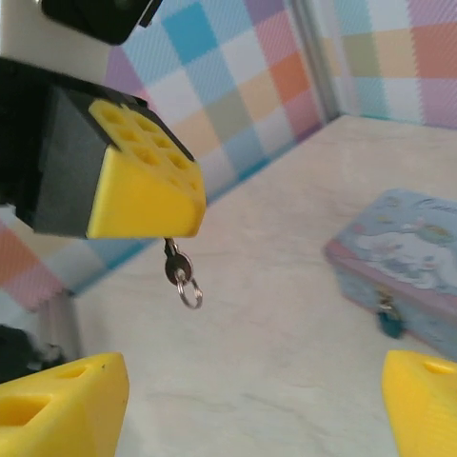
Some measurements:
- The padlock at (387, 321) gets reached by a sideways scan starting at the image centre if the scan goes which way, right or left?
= right
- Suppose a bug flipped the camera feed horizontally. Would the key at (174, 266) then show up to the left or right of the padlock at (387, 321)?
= right
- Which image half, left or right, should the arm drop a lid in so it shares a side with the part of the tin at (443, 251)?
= right
